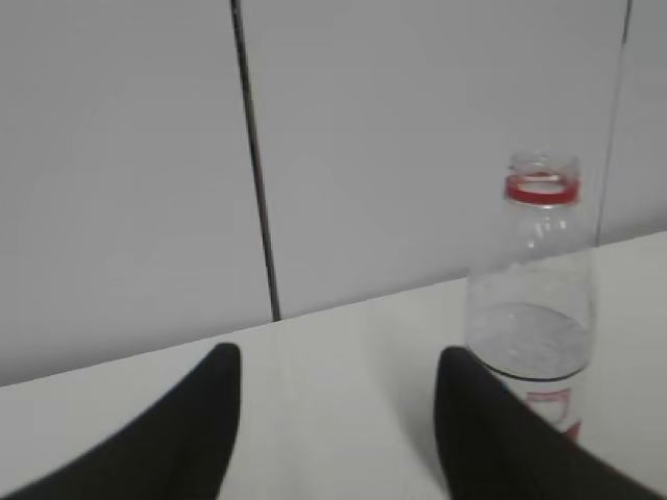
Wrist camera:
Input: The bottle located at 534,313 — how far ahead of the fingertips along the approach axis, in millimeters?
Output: Around 106 mm to go.
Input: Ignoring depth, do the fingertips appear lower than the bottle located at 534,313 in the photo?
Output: Yes.
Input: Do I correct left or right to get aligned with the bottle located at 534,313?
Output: From what I can see, right.
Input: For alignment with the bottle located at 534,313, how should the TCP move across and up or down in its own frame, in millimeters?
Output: It's 88 mm to the right and 42 mm down.
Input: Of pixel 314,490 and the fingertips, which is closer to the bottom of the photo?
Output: Pixel 314,490 is closer to the bottom edge than the fingertips.
